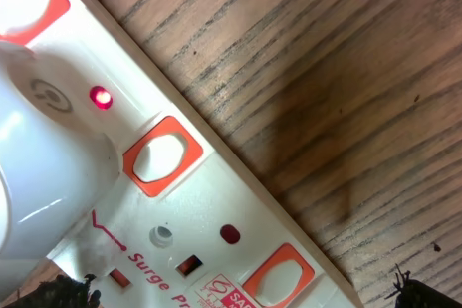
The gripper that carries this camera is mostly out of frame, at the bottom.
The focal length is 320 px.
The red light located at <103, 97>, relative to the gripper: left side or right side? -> left
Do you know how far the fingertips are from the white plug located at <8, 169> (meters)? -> 0.067 meters
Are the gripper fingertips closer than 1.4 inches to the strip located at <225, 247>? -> yes
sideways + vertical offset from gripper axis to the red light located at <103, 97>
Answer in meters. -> left: 0.039 meters, then up: 0.054 meters
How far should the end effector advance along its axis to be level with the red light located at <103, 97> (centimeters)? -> 2.0 centimeters
